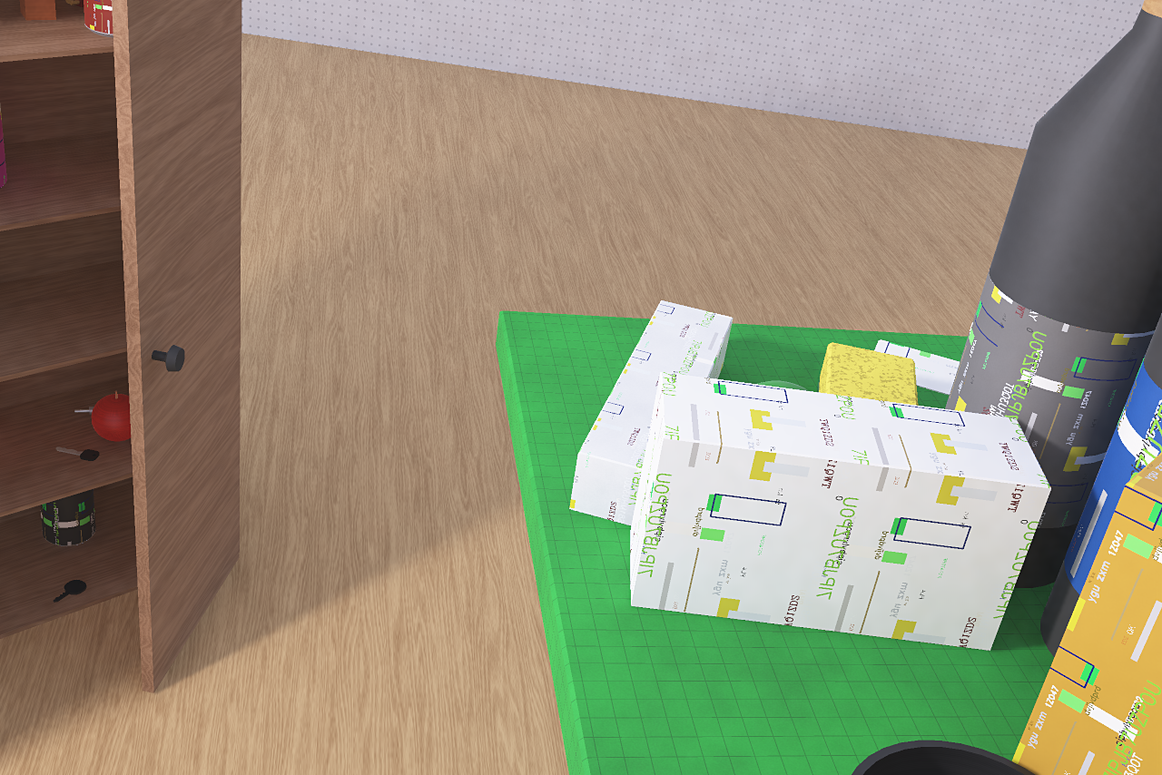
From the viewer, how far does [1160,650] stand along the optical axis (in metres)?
0.392

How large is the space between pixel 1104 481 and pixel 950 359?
1.029 feet

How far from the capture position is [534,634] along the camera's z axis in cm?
171.0

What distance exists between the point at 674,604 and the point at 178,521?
3.272 ft

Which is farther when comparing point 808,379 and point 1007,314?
point 808,379

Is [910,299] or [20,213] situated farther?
[910,299]

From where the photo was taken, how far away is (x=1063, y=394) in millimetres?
643

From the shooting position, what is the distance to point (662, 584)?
637 millimetres

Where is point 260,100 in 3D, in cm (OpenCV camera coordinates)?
(-81.2, -72.9, 333.2)

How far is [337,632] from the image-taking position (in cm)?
166.5

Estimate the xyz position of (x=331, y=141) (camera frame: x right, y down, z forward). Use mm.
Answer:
(-598, -592, 3150)

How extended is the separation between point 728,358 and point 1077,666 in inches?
19.21

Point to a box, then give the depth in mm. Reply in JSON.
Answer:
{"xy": [832, 512], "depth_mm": 613}

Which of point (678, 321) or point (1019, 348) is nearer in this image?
point (1019, 348)

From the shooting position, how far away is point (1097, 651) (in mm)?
406

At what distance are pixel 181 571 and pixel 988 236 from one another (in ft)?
7.454

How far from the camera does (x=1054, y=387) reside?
0.642m

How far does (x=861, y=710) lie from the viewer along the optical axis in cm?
60.3
